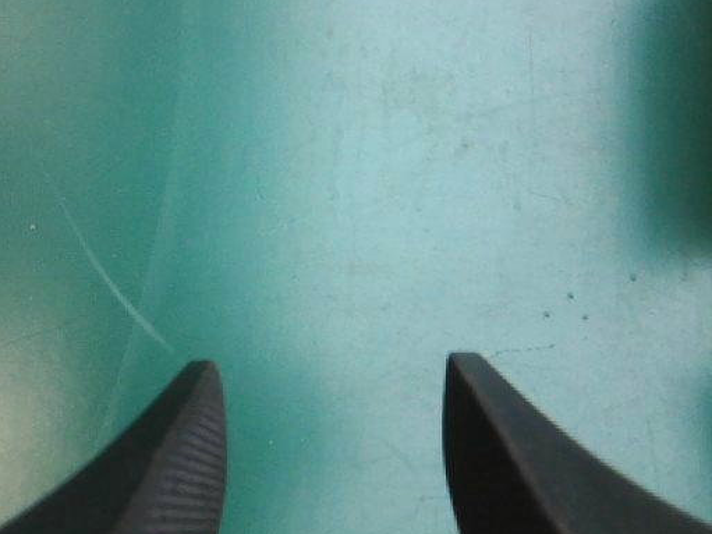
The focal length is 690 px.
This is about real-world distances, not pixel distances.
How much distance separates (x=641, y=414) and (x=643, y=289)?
52 millimetres

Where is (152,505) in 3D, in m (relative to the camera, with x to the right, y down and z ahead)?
(-0.023, 0.026, 0.078)

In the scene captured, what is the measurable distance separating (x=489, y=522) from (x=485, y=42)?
26.0 cm

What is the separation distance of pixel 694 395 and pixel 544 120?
0.434 feet

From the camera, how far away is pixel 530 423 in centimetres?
9.4

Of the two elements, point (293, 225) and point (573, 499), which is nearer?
point (573, 499)

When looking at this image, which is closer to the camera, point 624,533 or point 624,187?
point 624,533

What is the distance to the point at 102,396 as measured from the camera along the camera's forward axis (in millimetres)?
266

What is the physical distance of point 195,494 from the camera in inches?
3.86

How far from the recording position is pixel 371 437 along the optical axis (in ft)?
0.913

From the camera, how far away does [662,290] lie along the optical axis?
1.003ft

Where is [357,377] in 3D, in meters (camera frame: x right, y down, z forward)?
(0.000, 0.044, 0.281)

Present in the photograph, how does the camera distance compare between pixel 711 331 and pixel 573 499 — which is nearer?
pixel 573 499

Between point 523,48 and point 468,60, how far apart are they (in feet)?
0.088

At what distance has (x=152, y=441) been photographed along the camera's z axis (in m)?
0.090

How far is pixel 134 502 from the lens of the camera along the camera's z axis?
0.250 ft

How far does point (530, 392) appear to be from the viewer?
29.0cm

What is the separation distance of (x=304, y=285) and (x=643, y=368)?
0.478 ft

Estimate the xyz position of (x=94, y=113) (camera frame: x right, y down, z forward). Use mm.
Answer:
(-110, -64, 283)

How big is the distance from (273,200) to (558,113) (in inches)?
5.31

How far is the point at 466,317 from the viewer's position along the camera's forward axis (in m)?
0.292
